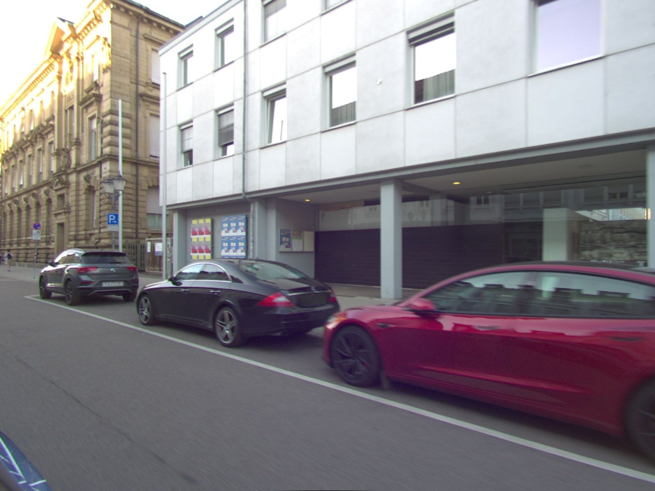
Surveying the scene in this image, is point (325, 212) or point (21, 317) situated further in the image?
point (325, 212)

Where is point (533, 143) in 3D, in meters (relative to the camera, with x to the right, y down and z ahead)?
(4.57, -2.21, 9.03)

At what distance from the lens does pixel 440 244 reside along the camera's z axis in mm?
13845

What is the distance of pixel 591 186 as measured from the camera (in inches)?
484

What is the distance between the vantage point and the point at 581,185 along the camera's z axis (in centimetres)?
1194

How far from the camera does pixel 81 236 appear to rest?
29.5m

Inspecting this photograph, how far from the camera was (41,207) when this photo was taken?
120 ft

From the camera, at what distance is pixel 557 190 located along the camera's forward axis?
42.9 ft

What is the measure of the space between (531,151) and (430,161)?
2.44 metres

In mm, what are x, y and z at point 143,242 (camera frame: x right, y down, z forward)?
(-12360, -217, 27531)

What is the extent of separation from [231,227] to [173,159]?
5.08 meters

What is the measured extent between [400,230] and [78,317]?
8613 millimetres

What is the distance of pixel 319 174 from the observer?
1336cm

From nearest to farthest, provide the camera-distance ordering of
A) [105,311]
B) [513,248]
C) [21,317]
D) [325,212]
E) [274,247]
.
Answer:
[21,317] < [105,311] < [513,248] < [274,247] < [325,212]

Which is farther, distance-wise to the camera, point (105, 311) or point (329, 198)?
point (329, 198)

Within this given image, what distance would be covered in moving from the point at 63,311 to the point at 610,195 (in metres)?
17.4

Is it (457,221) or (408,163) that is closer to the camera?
(408,163)

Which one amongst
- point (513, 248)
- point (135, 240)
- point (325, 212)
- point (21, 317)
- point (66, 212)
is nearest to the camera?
point (21, 317)

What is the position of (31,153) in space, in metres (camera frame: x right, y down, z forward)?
(-28.67, -8.70, 39.62)

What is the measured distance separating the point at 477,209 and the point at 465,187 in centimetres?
314

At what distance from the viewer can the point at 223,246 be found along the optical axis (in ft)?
59.7

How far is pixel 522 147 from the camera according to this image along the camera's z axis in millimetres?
9228

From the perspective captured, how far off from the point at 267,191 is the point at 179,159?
7006 mm
